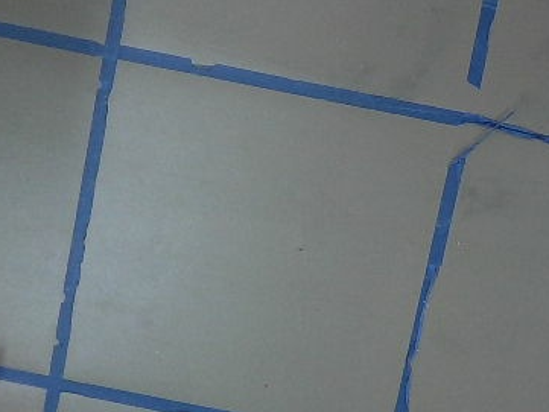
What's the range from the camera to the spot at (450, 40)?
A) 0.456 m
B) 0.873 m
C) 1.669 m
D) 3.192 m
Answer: A
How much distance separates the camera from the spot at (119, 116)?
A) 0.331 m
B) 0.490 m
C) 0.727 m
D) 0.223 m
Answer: B
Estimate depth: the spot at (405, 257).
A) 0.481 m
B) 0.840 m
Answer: A
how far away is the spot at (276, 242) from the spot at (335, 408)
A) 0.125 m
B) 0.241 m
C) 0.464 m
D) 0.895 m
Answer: A
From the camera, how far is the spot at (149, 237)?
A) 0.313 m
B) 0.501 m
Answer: B
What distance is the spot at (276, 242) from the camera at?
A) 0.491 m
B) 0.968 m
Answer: A
